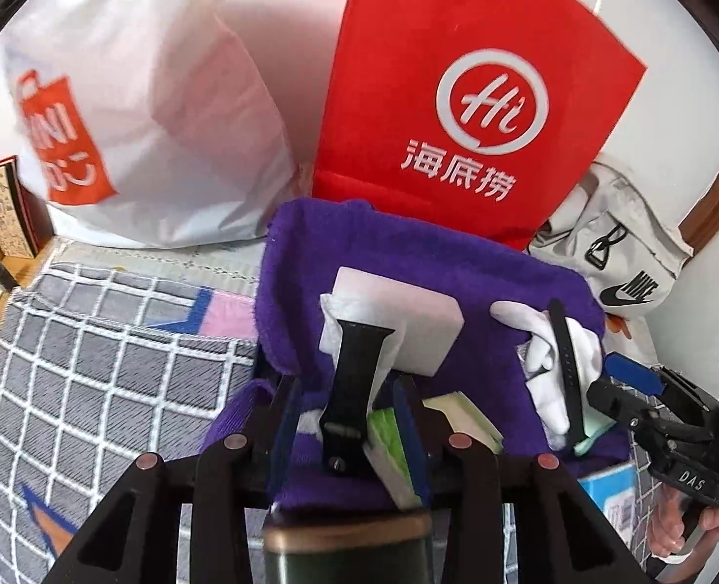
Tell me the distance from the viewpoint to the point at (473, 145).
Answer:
approx. 19.8 cm
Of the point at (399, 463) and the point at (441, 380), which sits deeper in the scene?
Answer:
the point at (441, 380)
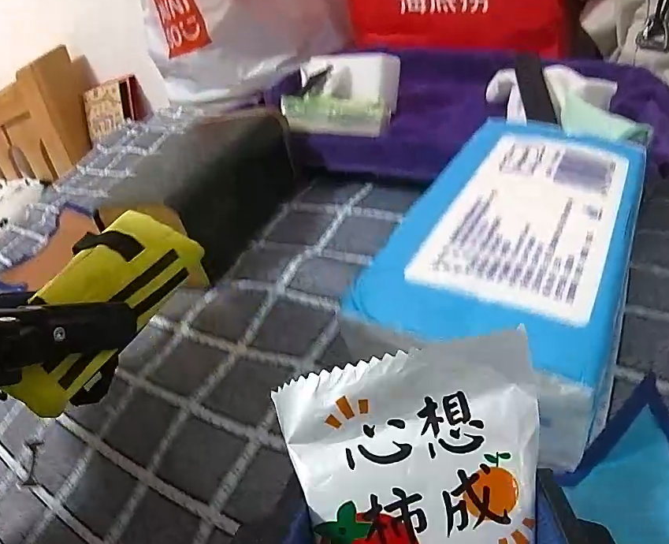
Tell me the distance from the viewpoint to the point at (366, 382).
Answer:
approx. 10.2 cm
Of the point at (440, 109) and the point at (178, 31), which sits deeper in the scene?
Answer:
the point at (178, 31)
